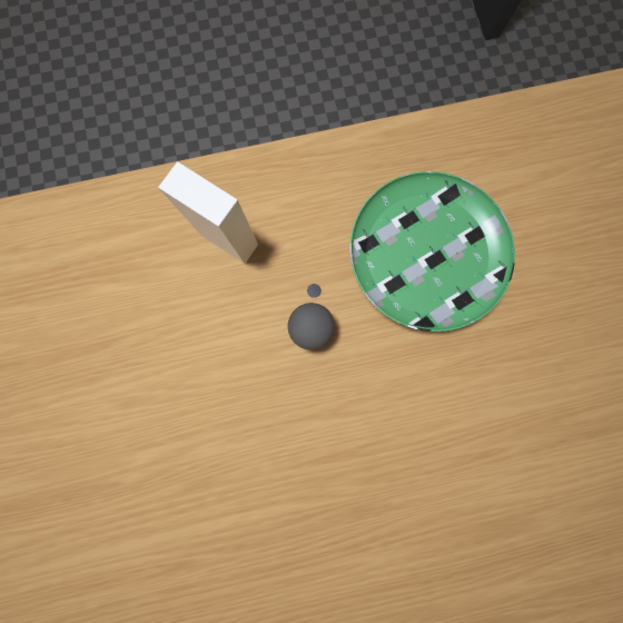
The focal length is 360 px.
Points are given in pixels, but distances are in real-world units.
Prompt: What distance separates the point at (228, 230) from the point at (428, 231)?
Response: 31.0 centimeters

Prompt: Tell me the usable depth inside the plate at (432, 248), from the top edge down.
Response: 2.2 centimeters

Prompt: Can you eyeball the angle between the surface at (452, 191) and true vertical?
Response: 62°

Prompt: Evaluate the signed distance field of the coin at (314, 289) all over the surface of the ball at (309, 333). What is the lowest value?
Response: 2.3 centimeters

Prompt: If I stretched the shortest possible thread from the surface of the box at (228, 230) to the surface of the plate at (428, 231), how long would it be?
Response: 13.9 centimeters

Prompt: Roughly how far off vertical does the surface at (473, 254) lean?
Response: 90°

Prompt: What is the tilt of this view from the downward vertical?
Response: 7°

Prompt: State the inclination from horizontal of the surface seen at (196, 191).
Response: 0°

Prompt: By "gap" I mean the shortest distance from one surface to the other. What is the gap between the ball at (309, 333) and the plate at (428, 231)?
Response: 5.8 centimeters

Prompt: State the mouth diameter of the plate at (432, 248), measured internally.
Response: 23.9 centimeters

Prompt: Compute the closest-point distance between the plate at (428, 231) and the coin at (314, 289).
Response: 5.5 centimeters

